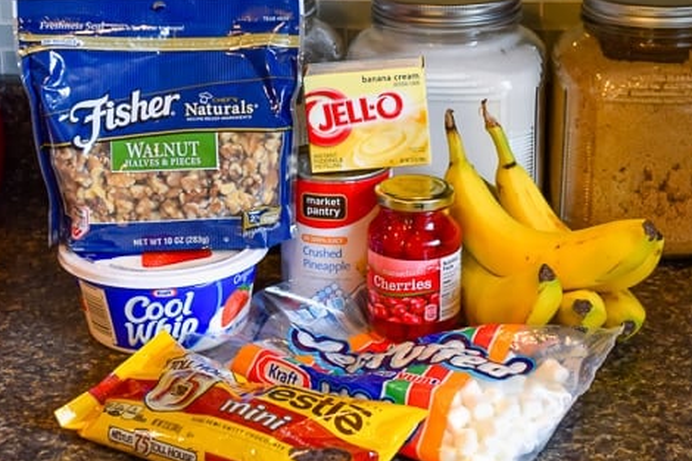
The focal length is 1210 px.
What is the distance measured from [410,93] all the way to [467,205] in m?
0.11

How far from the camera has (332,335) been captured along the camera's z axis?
1.11m

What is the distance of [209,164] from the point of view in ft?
3.51

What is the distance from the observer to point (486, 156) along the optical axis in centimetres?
119

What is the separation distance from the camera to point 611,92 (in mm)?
1168

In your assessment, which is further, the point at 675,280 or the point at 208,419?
the point at 675,280

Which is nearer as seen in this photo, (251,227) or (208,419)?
(208,419)

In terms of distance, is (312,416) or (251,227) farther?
(251,227)

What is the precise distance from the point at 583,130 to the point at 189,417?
0.51 meters

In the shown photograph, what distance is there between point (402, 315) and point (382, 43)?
30 cm

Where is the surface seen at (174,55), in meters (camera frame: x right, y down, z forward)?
(-0.15, -0.15, 1.05)

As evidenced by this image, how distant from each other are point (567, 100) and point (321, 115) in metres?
0.27

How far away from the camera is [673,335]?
111 cm

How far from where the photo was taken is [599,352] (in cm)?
101

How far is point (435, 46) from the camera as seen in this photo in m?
1.18

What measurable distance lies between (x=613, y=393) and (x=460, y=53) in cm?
36

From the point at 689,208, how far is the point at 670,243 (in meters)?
0.04

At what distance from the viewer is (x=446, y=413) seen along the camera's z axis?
36.6 inches

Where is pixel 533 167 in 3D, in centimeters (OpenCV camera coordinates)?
(19, -6, 124)

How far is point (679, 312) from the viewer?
1.14 m

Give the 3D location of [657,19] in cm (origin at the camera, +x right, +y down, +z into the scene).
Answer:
(29, -20, 113)
